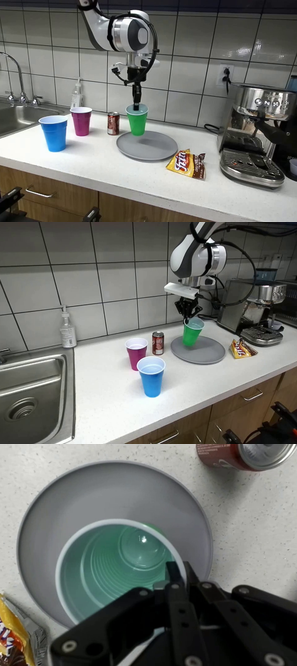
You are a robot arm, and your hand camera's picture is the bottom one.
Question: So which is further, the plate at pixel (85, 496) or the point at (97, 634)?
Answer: plate at pixel (85, 496)

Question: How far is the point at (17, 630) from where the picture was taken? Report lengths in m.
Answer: 0.30

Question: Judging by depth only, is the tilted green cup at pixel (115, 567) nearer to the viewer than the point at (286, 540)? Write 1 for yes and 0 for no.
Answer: 1

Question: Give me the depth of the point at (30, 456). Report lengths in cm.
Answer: 26

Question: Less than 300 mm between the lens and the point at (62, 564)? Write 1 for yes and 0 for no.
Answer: 1

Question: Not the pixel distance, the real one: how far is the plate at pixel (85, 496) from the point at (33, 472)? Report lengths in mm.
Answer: 67

